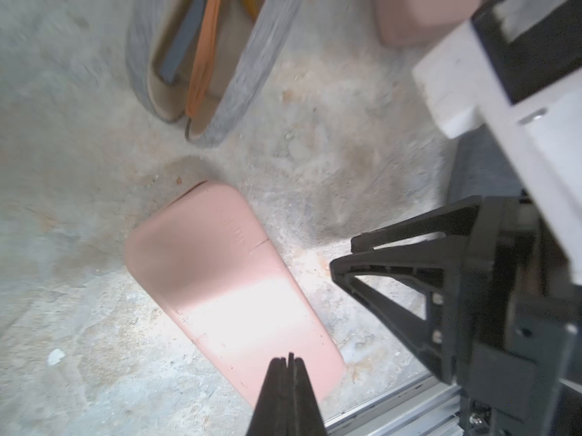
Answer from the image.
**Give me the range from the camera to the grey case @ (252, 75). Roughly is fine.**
99 mm

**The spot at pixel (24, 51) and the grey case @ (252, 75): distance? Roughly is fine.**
111 mm

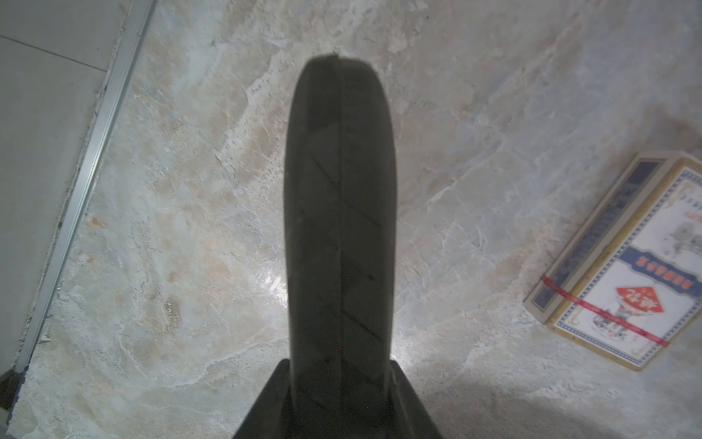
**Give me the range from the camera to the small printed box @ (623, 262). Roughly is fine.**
114 mm

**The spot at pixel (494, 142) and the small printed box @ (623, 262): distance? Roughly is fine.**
78 mm

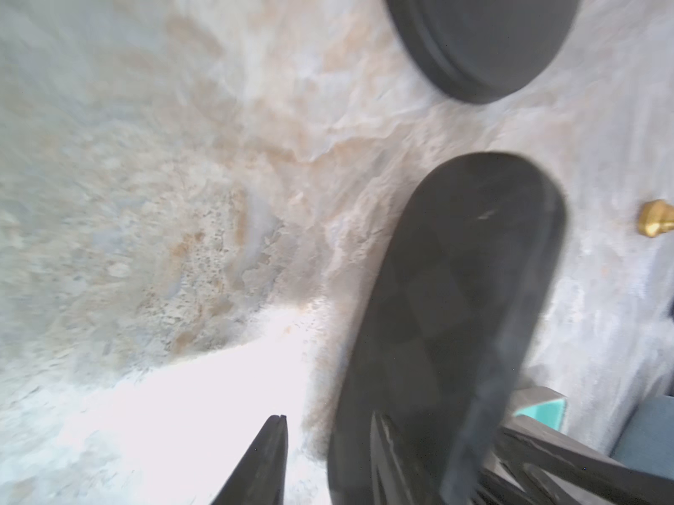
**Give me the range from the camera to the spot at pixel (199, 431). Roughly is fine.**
107 mm

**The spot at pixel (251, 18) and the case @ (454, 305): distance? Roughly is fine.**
113 mm

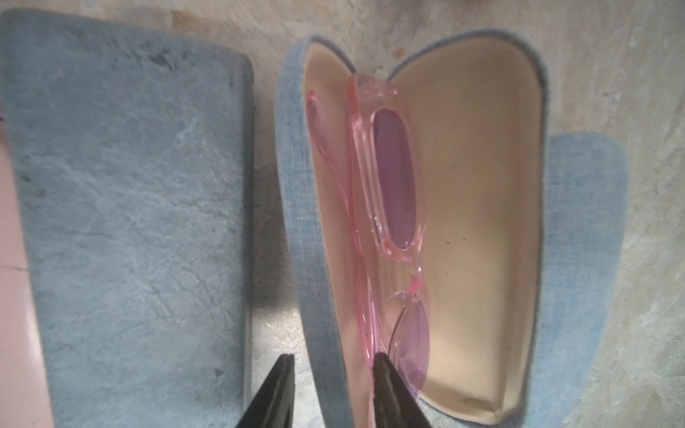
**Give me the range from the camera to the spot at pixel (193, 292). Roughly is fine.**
87 mm

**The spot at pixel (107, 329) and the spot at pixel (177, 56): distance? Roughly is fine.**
92 mm

